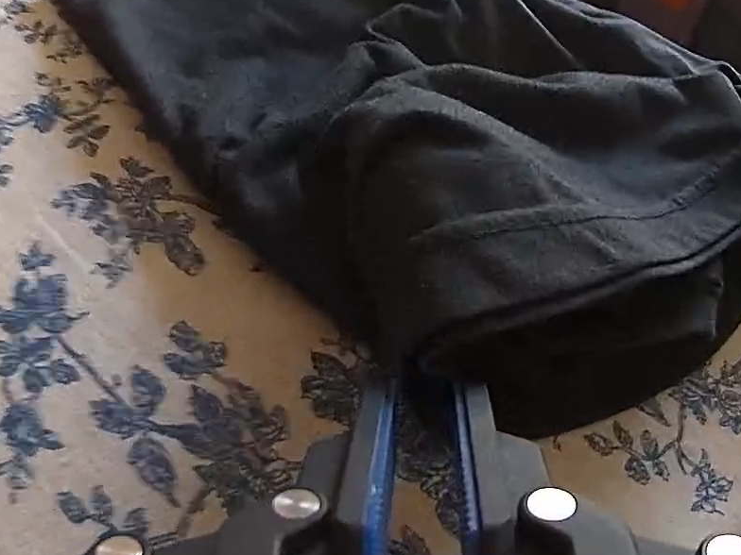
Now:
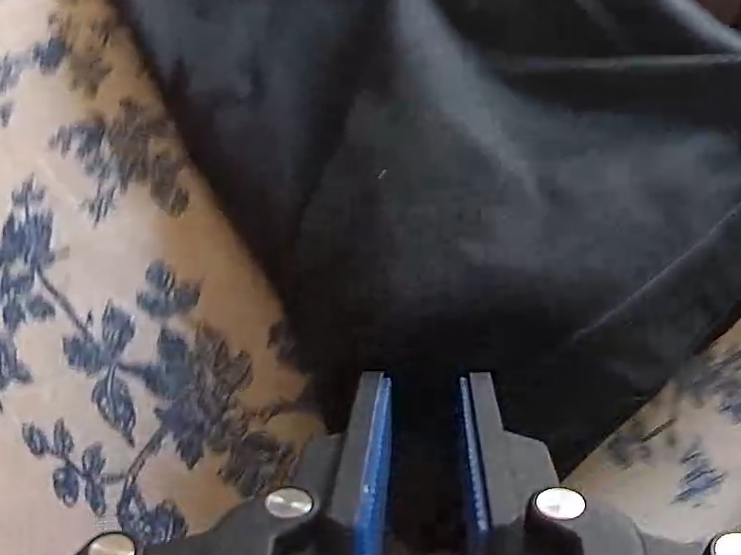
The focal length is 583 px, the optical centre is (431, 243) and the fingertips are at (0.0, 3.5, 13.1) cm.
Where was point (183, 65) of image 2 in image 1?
[184, 123]
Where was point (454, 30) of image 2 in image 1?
[440, 77]
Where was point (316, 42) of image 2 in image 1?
[311, 96]
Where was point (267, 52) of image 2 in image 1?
[264, 107]
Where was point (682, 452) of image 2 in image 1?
[692, 465]
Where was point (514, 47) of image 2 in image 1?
[498, 98]
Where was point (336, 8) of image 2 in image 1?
[326, 58]
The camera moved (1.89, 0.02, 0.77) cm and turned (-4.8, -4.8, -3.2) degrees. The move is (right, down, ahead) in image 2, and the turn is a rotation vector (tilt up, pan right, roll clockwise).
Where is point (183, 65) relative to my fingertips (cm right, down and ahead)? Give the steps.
Same point in image 1: (184, 123)
Lens distortion: too large to triangulate
Estimated depth ≈ 18.4 cm
Right of the camera ≈ -8.7 cm
Down from the camera ≈ -6.2 cm
From the fingertips = (right, down, depth) - fingertips = (-8.7, -6.2, 18.4) - (0.0, 3.5, 13.1) = (-8.7, -9.7, 5.3) cm
If I closed now, would that point be between the fingertips? no
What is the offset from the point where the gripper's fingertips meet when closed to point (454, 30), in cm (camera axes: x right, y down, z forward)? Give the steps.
Same point in image 1: (440, 77)
Lens distortion: small
Corrected for the turn = (440, 77) rotated by (4.8, 4.8, 3.2) degrees = (501, 24)
Parallax in x = 501 - 454 = 47 px
Pixels from centre = 501 - 431 = 70 px
Depth = (focal length × move right - pixels from centre × move ahead) / parallax = (583 × 1.89 - 70 × 0.77) / 47 = (1101.87 - 53.9) / 47 = 1047.97 / 47 = 22.3 cm
Right of the camera ≈ 0.9 cm
Down from the camera ≈ -8.6 cm
From the fingertips = (right, down, depth) - fingertips = (0.9, -8.6, 22.3) - (0.0, 3.5, 13.1) = (0.9, -12.1, 9.2) cm
If I closed now, would that point be between the fingertips? no
